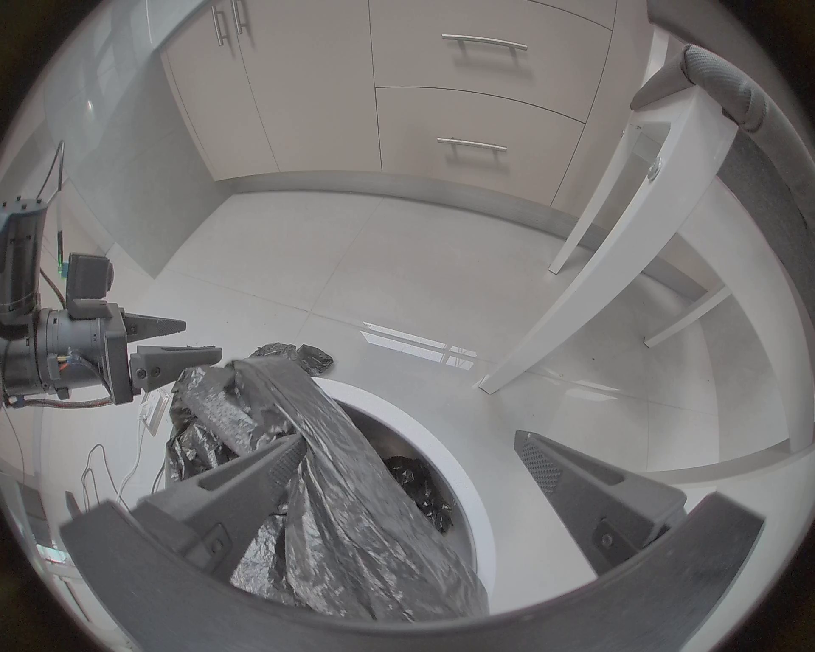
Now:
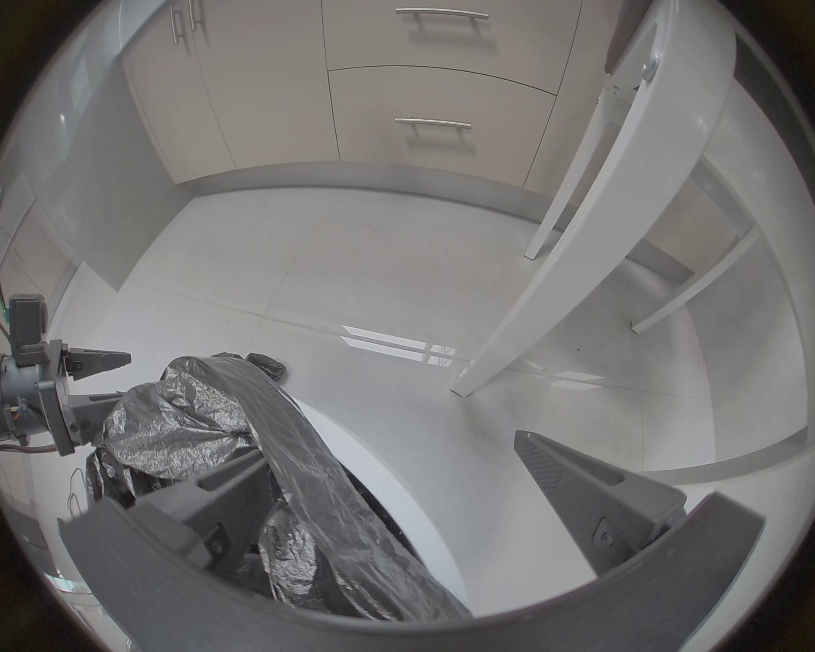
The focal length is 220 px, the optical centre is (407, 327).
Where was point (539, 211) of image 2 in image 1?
[564, 227]
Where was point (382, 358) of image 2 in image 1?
[420, 355]
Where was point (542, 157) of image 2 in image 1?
[569, 179]
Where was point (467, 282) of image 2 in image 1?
[496, 293]
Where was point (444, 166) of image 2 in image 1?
[479, 183]
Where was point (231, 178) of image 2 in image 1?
[271, 179]
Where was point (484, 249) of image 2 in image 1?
[512, 262]
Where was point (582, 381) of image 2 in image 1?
[595, 388]
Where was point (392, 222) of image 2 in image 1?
[429, 233]
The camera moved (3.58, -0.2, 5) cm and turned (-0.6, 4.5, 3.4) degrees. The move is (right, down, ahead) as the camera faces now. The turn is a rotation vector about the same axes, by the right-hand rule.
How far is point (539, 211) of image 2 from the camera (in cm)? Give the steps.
In image 1: (564, 227)
Lens distortion: too large to triangulate
Depth by eye: about 51.1 cm
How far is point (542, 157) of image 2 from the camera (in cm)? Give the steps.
In image 1: (569, 179)
Lens distortion: too large to triangulate
Depth by eye: about 35.2 cm
